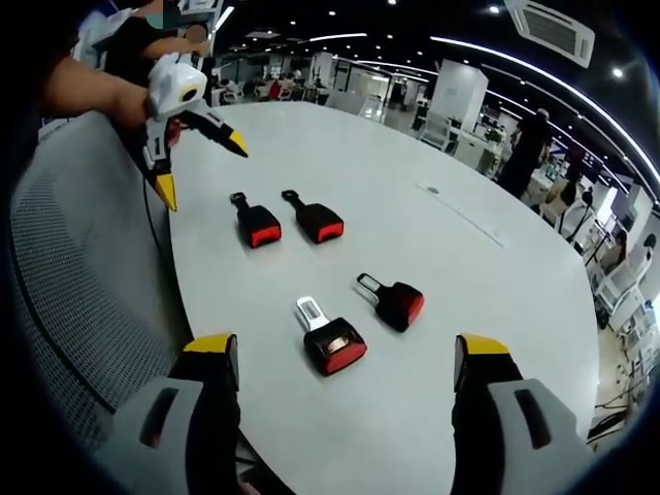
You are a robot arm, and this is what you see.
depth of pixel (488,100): 328.0 cm
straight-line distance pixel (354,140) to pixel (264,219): 65.8 cm
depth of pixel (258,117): 97.7 cm
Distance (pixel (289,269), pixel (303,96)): 477.3 cm
